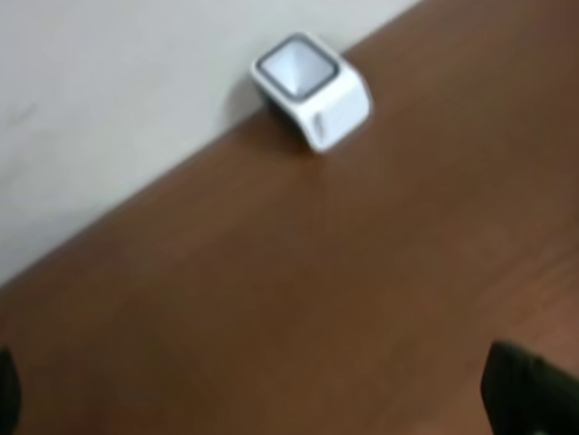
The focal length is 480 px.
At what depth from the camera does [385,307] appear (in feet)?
1.426

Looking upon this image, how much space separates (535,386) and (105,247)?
1.868 feet

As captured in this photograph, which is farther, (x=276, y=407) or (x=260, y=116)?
(x=260, y=116)

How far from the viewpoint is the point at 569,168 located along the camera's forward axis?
463 millimetres

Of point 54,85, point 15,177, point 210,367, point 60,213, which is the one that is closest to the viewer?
point 210,367

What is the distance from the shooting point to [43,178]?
0.548 meters

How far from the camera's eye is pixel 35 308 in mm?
557

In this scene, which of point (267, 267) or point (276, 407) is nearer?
point (276, 407)

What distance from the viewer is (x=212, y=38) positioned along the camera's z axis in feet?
1.825

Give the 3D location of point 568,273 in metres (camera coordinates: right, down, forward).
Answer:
(0.228, 0.046, 0.407)

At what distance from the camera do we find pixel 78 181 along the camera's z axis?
0.575 metres

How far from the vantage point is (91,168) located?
0.574 m

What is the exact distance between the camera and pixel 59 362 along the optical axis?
501mm

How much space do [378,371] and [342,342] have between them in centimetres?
4.0

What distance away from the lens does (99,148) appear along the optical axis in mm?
563

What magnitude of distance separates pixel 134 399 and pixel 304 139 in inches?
13.35

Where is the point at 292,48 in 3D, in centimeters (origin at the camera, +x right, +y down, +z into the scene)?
(0.3, -20.1, 56.0)

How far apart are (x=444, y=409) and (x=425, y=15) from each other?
52.3 cm

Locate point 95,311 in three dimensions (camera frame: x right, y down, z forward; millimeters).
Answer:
(-221, 107, 527)

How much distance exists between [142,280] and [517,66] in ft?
1.633

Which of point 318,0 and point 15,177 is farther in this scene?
point 318,0

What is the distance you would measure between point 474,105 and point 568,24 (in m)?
0.165

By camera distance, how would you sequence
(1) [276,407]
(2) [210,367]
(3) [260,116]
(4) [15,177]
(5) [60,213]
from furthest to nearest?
(3) [260,116] > (5) [60,213] > (4) [15,177] > (2) [210,367] > (1) [276,407]
